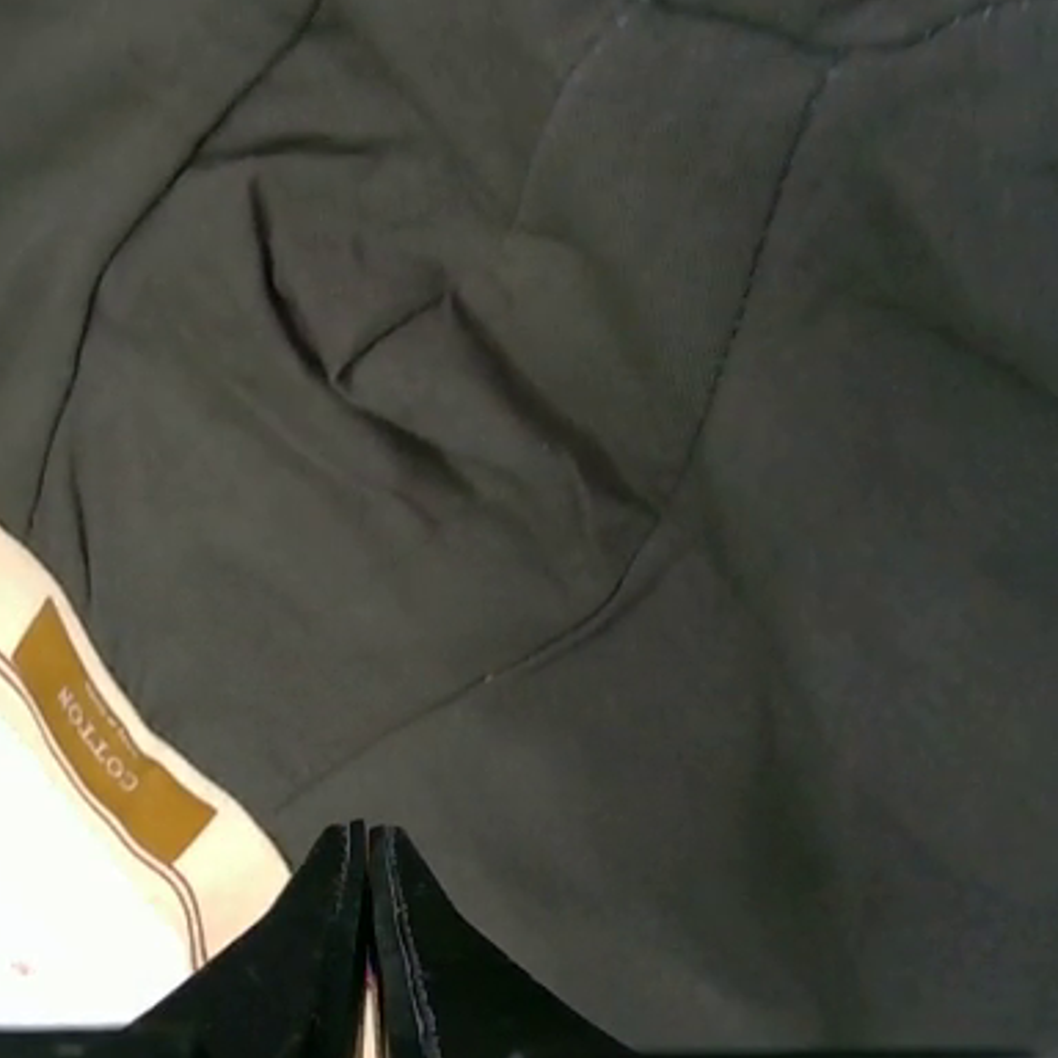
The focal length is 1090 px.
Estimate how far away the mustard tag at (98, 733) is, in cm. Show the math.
True size ≈ 5.7 cm
Edge pixels: (23, 636), (188, 847)
Apparent size = sqrt((188 - 23)^2 + (847 - 636)^2) = 268 px
Distance = focal length * true size / apparent size = 1090 * 5.7 / 268 = 23.2 cm
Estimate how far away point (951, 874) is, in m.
0.147
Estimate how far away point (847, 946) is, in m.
0.158
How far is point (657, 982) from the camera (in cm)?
17.9
